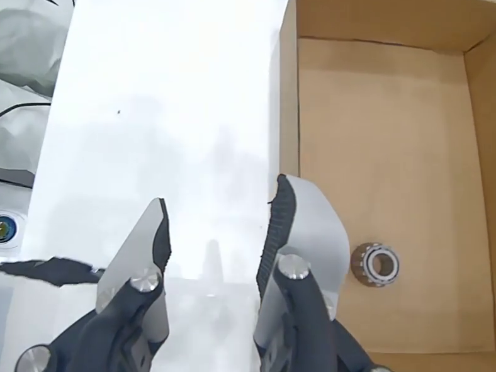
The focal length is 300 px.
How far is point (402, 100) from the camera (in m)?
0.288
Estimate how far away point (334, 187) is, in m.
0.271
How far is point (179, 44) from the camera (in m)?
0.304
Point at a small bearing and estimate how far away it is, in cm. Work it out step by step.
Position in the image: (375, 264)
Edge pixels: (374, 242), (374, 287)
Size in the image = 287 − 242 = 45 px
Real size ≈ 3.7 cm
Distance from the camera = focal length × real size / size in the image = 300 × 3.7 / 45 = 24.7 cm
